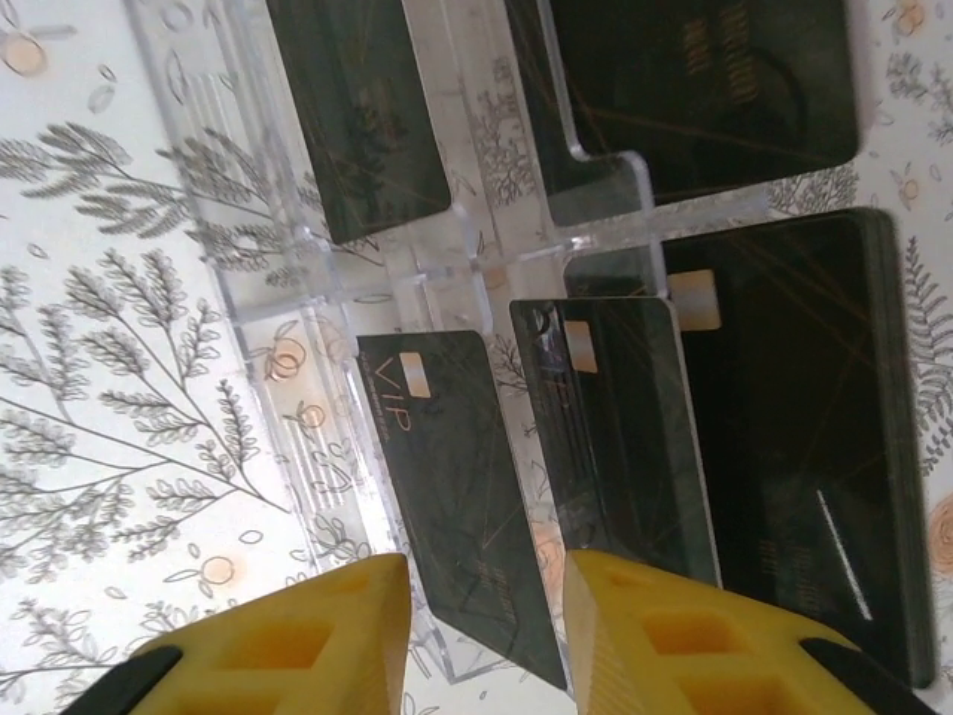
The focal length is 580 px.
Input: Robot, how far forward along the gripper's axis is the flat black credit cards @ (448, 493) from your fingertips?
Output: 4.4 centimeters
